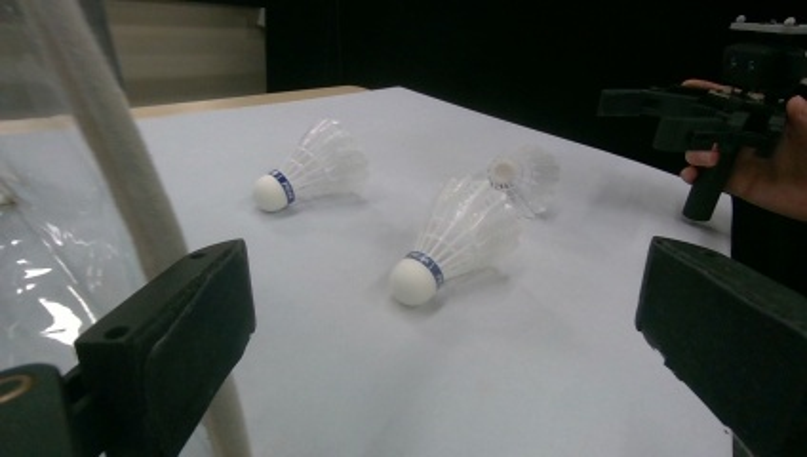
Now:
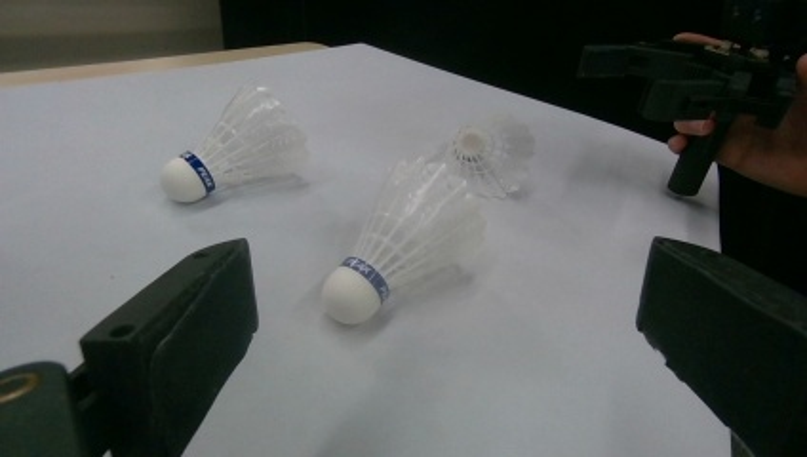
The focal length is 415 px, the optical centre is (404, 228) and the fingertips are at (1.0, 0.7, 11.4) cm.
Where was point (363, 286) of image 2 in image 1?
[424, 273]
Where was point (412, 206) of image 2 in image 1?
[462, 212]
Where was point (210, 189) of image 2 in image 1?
[290, 201]
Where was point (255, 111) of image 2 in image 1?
[330, 138]
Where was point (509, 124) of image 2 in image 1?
[537, 154]
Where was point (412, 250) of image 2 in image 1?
[461, 248]
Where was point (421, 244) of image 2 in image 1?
[469, 243]
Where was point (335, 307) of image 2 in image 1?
[401, 290]
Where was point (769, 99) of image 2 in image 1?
[762, 134]
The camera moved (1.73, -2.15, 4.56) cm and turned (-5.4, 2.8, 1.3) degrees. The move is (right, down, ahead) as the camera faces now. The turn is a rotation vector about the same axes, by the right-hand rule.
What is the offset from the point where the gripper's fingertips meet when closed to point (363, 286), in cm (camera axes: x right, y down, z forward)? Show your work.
Match in image 1: (424, 273)
Lens distortion: small
With the camera's turn undone = (424, 273) rotated by (5.4, -2.8, -1.3) degrees = (404, 233)
Parallax in y = 233 - 286 = -53 px
Pixels from centre = 233 - 228 = 5 px
Depth = (focal length × move down - pixels from centre × move ahead) / parallax = (415 × (-2.15) - 5 × 4.56) / (-53) = (-892.25 - 22.8) / (-53) = -915.05 / (-53) = 17.3 cm
Right of the camera = (x - centre x) × depth / focal length = (363 - 404) × 17.3 / 415 = -1.7 cm
Down from the camera = (y - centre y) × depth / focal length = (286 - 228) × 17.3 / 415 = 2.4 cm
Offset = (right, down, depth) - fingertips = (-1.7, 2.4, 17.3) - (1.0, 0.7, 11.4) = (-2.7, 1.7, 5.9) cm
Between the fingers? no
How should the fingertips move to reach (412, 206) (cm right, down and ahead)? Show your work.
Match in image 1: (462, 212)
Lens distortion: small
With the camera's turn undone = (462, 212) rotated by (5.4, -2.8, -1.3) degrees = (441, 172)
Parallax in y = 172 - 206 = -34 px
Pixels from centre = 172 - 228 = -56 px
Depth = (focal length × move down - pixels from centre × move ahead) / parallax = (415 × (-2.15) - (-56) × 4.56) / (-34) = (-892.25 - (-255.36)) / (-34) = -636.89 / (-34) = 18.7 cm
Right of the camera = (x - centre x) × depth / focal length = (412 - 404) × 18.7 / 415 = 0.4 cm
Down from the camera = (y - centre y) × depth / focal length = (206 - 228) × 18.7 / 415 = -1.0 cm
Offset = (right, down, depth) - fingertips = (0.4, -1.0, 18.7) - (1.0, 0.7, 11.4) = (-0.6, -1.7, 7.3) cm
Between the fingers? no
